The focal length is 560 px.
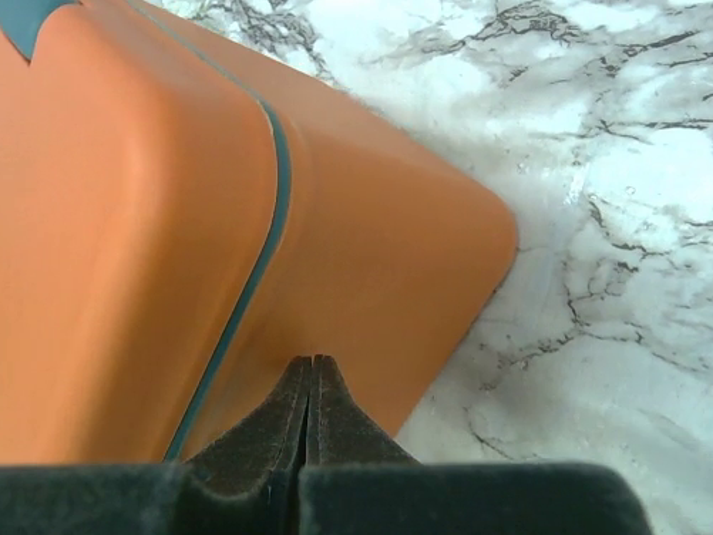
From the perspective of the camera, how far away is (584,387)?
0.197m

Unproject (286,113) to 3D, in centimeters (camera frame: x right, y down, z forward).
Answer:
(-1.7, -3.7, 13.7)

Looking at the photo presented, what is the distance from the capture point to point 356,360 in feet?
0.569

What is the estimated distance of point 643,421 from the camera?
184 millimetres

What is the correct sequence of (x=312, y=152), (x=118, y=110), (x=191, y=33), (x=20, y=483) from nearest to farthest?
(x=20, y=483)
(x=118, y=110)
(x=312, y=152)
(x=191, y=33)

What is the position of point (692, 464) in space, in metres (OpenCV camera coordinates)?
(0.105, 0.062, 0.174)

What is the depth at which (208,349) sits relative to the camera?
122 millimetres

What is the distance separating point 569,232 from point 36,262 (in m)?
0.170

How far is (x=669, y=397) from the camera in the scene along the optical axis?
0.180m

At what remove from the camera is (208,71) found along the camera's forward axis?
128mm

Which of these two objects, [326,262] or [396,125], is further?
[396,125]

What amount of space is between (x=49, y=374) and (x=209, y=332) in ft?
0.124

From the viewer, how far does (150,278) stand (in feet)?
0.342

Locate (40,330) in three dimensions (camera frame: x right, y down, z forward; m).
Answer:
(-0.072, 0.014, 0.124)

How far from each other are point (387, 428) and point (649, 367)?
102 millimetres

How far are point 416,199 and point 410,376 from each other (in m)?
0.080

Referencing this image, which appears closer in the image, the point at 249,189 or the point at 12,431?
the point at 249,189

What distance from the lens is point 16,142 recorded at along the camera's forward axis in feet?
0.461

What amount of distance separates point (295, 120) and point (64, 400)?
0.268ft

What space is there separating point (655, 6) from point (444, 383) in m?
0.154

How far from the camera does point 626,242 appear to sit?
0.192 metres

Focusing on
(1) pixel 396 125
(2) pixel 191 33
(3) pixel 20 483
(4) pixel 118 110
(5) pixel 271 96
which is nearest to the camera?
(3) pixel 20 483

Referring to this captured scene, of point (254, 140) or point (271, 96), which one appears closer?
point (254, 140)
